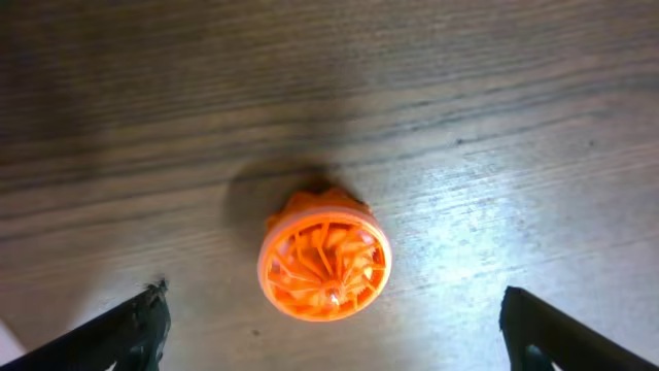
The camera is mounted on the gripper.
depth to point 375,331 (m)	0.18
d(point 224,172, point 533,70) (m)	0.13
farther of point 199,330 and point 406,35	point 199,330
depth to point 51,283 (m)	0.14
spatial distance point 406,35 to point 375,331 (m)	0.14
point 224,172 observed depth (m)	0.13
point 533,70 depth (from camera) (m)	0.13
